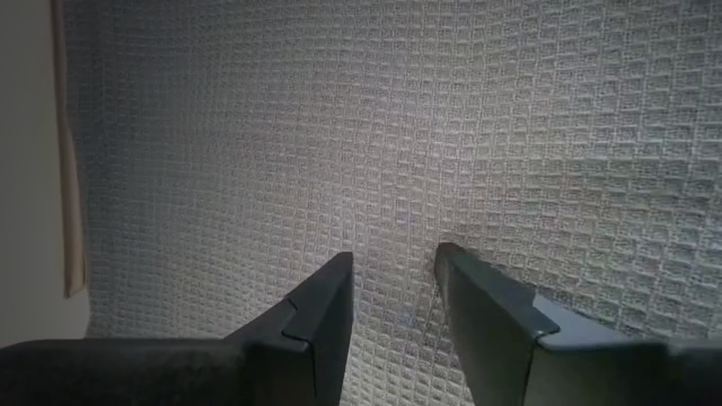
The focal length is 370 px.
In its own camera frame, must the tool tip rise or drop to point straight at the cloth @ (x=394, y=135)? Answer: Up.
